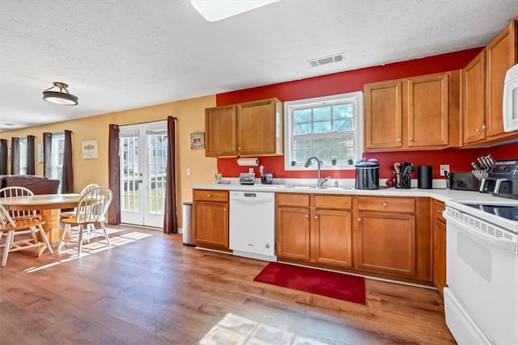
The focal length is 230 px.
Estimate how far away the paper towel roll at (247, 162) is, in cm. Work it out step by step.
Endpoints: (236, 162), (258, 162)
Real size ≈ 34.1 cm
Size in pixels = 258 − 236 = 22 px
Depth = focal length × real size / size in pixels = 230 × 34.1 / 22 = 356.5 cm
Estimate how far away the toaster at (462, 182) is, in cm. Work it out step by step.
Endpoints: (449, 180), (479, 181)
Real size ≈ 31.1 cm
Size in pixels = √((479 − 449)² + (181 − 180)²) = 30 px
Depth = focal length × real size / size in pixels = 230 × 31.1 / 30 = 238.4 cm
